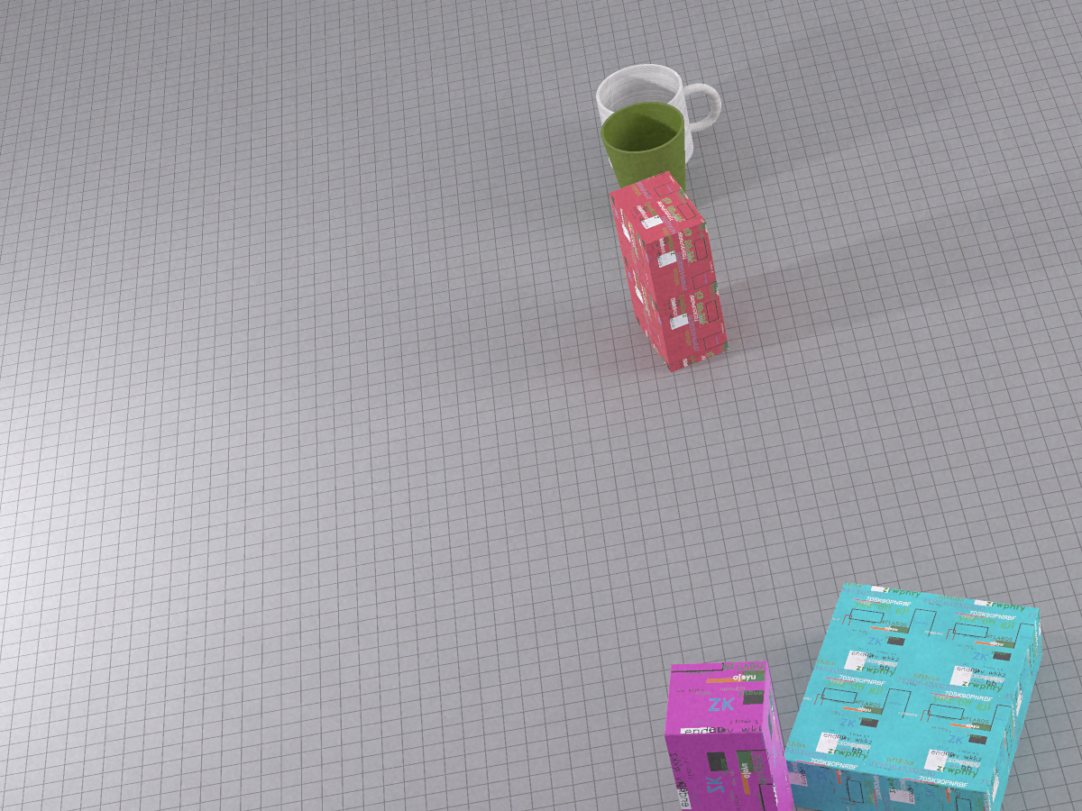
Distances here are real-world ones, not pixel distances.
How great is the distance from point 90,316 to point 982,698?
110.5 centimetres

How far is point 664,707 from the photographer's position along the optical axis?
2.090 metres

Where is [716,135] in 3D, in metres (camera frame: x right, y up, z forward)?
(0.186, 0.287, 2.658)

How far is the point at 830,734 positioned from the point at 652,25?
1114mm

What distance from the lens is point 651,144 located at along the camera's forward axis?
2580 mm

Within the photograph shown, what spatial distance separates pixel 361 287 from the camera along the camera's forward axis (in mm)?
2580

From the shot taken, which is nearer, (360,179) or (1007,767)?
(1007,767)

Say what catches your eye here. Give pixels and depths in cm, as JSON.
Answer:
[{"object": "cup", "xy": [646, 142], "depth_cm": 257.9}]

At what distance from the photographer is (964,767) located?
1915 mm

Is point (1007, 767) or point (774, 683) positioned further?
point (774, 683)

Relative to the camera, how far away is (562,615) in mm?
2189

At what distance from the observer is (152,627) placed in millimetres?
2271

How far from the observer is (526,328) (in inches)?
97.76

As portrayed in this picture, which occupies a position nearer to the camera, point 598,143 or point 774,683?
point 774,683

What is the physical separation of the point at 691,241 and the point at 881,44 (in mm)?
536

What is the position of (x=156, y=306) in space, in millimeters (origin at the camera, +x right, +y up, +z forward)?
(-403, 103, 2619)

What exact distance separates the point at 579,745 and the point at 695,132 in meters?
0.814

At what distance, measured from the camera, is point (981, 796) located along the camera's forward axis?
1.898 m
